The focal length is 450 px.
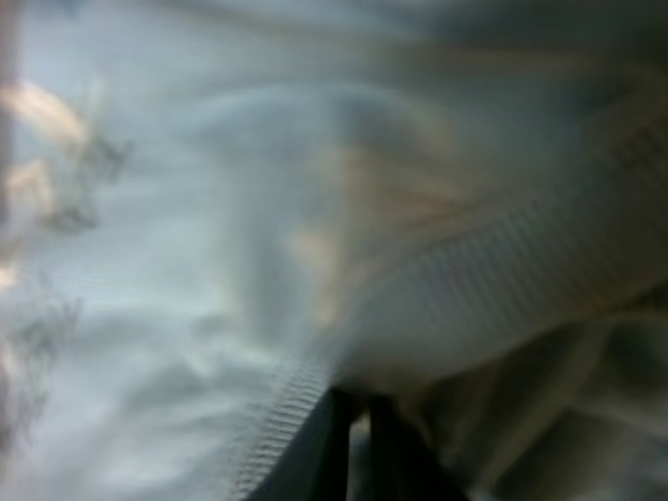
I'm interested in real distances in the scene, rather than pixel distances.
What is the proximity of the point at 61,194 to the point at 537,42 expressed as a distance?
160 millimetres

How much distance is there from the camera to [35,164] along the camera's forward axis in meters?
0.17

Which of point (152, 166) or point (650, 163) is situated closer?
point (650, 163)

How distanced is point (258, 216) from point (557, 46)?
86 mm

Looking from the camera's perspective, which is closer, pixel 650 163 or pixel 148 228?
pixel 650 163

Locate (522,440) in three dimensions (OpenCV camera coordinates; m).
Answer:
(0.049, 0.049, 0.114)

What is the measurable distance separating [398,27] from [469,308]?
2.65 inches

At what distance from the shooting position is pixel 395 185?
11.1 cm

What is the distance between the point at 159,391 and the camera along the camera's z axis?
161mm

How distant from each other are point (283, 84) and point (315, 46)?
0.01 meters

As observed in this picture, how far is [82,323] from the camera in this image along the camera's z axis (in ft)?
0.57

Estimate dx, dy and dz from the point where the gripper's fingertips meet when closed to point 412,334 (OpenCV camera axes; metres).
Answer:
(0.015, -0.013, 0.021)

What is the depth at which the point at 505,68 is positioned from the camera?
0.09m

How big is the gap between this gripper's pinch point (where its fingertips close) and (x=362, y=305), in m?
0.03

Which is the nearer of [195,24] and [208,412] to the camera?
[195,24]

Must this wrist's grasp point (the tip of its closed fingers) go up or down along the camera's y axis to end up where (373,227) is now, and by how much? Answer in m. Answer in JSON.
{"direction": "up", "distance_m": 0.040}

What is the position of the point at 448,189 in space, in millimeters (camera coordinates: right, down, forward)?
(27, -14, 106)

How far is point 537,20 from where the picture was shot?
0.09 meters

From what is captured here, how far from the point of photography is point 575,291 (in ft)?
0.32

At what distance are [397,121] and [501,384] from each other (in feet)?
0.23

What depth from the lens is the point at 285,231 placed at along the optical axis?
0.421 feet

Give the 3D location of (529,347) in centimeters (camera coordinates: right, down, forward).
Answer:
(4.7, 2.3, 10.6)

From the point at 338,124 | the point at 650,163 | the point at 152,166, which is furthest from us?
the point at 152,166

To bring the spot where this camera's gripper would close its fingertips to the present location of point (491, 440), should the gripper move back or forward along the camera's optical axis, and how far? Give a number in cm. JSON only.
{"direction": "forward", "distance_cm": 2.2}

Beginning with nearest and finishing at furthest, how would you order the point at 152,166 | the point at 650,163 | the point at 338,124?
1. the point at 650,163
2. the point at 338,124
3. the point at 152,166

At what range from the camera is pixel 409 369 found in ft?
0.39

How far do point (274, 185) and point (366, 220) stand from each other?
0.03 metres
